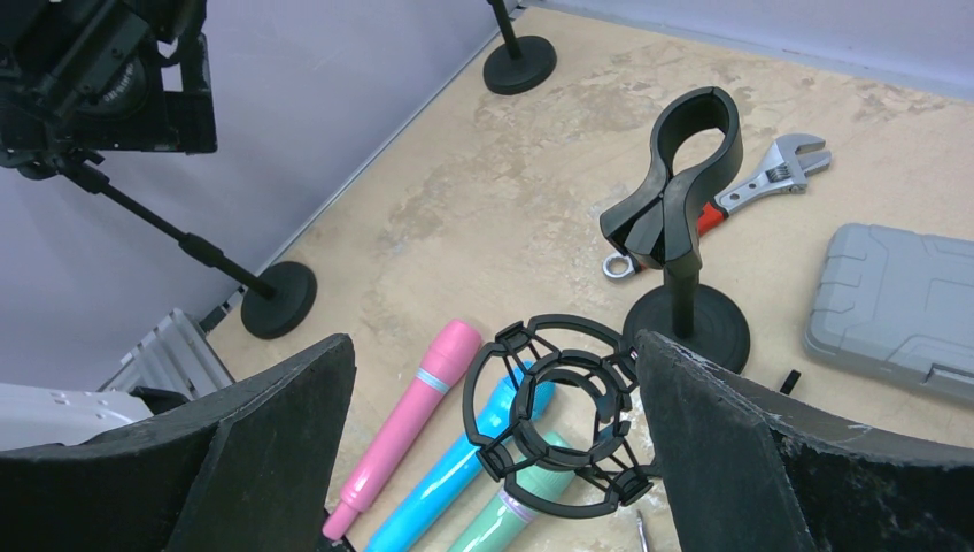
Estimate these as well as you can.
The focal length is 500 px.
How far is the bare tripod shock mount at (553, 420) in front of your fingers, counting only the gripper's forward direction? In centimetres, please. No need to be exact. 14
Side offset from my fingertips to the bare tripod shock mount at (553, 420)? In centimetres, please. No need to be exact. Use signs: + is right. 5
